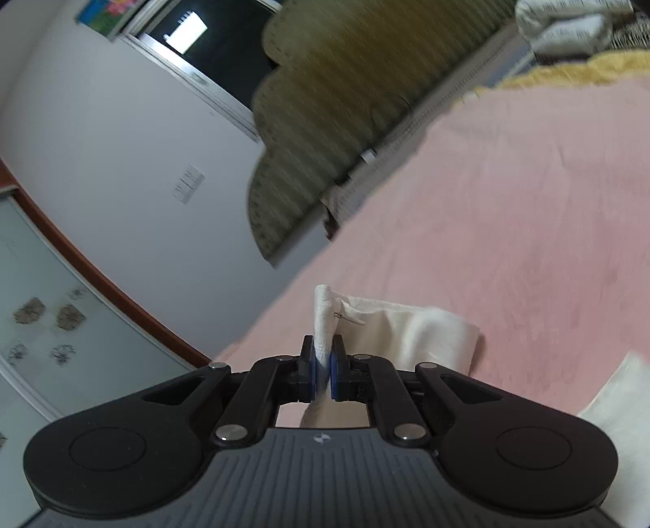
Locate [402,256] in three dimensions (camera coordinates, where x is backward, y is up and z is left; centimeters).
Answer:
(-33.7, 2.2, -8.9)

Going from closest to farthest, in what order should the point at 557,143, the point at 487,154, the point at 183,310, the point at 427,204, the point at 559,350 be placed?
the point at 559,350
the point at 557,143
the point at 487,154
the point at 427,204
the point at 183,310

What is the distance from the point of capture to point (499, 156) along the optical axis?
0.287 metres

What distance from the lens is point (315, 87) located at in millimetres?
1038

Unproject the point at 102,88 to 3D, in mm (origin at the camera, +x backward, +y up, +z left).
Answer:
(-978, 923, 1092)

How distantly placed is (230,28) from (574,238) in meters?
1.500

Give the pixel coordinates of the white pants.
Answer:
(325,325)

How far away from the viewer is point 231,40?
3.334 ft

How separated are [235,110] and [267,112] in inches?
6.45

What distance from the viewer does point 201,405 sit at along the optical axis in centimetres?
6.5

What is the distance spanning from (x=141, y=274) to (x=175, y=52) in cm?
111.0

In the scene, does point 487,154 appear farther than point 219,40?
No

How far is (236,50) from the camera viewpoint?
1.041 metres

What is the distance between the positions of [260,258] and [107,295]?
2.883 ft

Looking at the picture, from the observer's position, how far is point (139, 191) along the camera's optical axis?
47.37 inches

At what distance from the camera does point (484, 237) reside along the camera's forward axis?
0.238 m

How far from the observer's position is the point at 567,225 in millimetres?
163

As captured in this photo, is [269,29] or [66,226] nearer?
[269,29]
